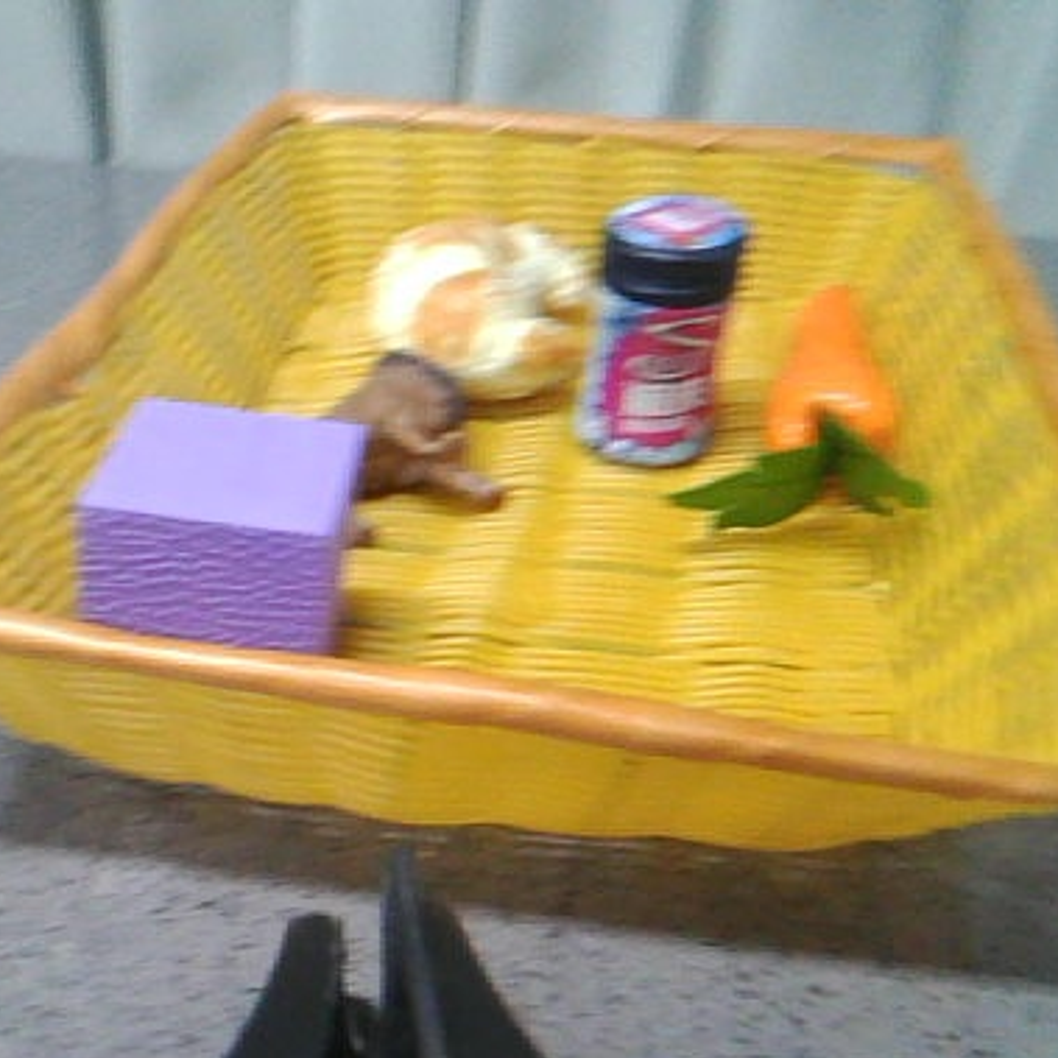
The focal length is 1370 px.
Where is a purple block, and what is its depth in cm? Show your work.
Position in the image: (210, 509)
Edges: (78, 506), (344, 540)
Size in pixels = √((344 - 78)² + (540 - 506)²) = 268 px
Actual size ≈ 6.2 cm
Distance = focal length × actual size / size in pixels = 1370 × 6.2 / 268 = 31.7 cm
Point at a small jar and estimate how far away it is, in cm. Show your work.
Position in the image: (646, 406)
Edges: (640, 461), (682, 196)
Size in pixels = √((682 - 640)² + (461 - 196)²) = 268 px
Actual size ≈ 8.6 cm
Distance = focal length × actual size / size in pixels = 1370 × 8.6 / 268 = 44.0 cm
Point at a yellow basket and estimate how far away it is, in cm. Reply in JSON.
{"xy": [576, 662], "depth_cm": 38.3}
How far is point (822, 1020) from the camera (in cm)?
29.3
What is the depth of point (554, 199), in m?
0.575
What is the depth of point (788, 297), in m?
0.573
